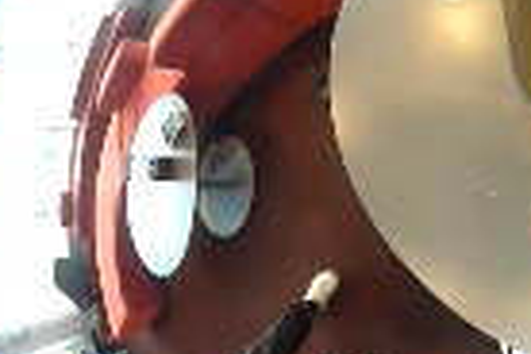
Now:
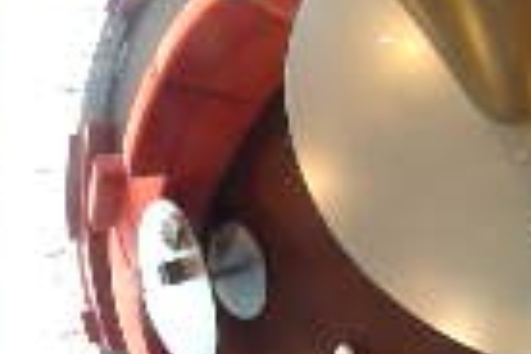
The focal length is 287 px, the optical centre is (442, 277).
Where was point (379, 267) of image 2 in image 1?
[378, 203]
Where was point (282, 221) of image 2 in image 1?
[285, 149]
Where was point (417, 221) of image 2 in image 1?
[429, 169]
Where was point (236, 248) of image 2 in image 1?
[232, 163]
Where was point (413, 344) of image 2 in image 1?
[379, 304]
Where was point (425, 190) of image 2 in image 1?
[445, 142]
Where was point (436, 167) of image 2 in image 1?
[462, 124]
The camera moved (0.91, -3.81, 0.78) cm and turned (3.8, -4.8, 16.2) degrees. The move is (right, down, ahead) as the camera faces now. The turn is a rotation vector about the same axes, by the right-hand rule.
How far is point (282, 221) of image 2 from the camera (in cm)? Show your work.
Match in image 1: (285, 149)
Lens distortion: too large to triangulate
Depth ≈ 139.4 cm
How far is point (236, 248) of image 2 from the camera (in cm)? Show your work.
Match in image 1: (232, 163)
Lens distortion: too large to triangulate
Depth ≈ 142.1 cm
